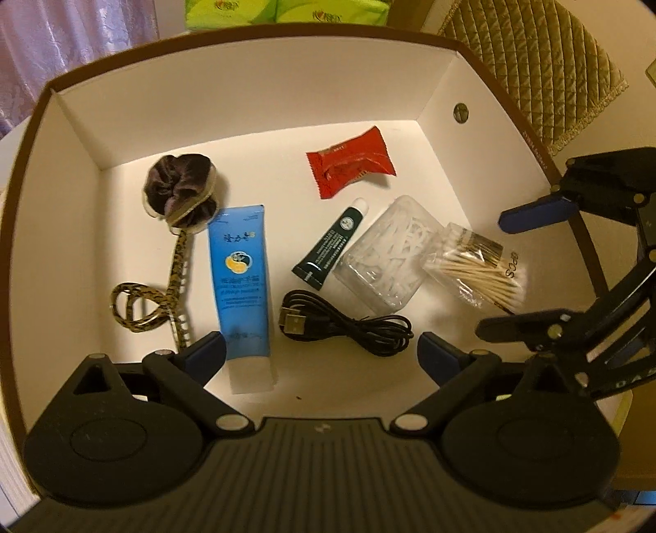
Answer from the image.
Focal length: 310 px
(1) What's the z-distance of the blue tube located at (x=242, y=279) from the camera in cm? Format: JSON
Solution: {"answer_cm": 20.1}
(2) Can you tell if point (x=255, y=22) is closer to the camera than point (x=561, y=421)? Format: JSON
Solution: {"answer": false}
(3) how far away is the blue tube located at (x=242, y=279) from point (x=525, y=58)
Use cm. Format: JSON
Solution: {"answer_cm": 71.4}
(4) Calculate the distance from point (x=561, y=421) to point (x=428, y=203). Use cm. Format: JSON
Solution: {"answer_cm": 24.4}
(5) What's the depth to point (x=428, y=203) in cm? Format: JSON
Solution: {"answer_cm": 26.8}
